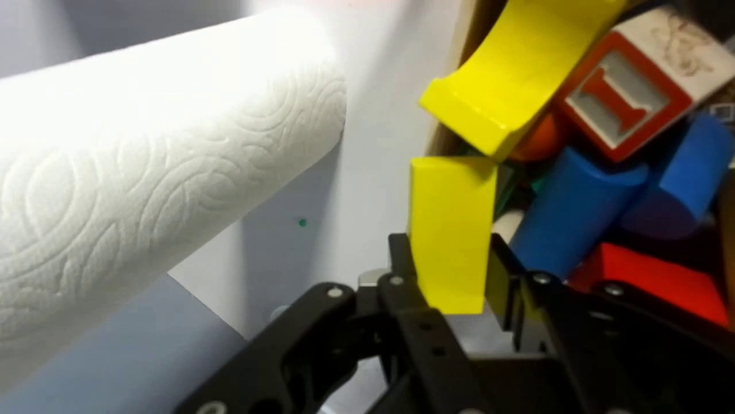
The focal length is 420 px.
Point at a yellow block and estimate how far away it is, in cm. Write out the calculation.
Position in the image: (451, 230)
Endpoints: (450, 314), (454, 157)
Size in the image = sqrt((454 - 450)^2 + (314 - 157)^2) = 157 px
Real size: about 6.4 cm
Distance from the camera = focal length * real size / size in the image = 420 * 6.4 / 157 = 17.1 cm
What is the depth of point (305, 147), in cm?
22.7
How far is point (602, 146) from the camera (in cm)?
13.3
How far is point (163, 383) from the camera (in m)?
0.399
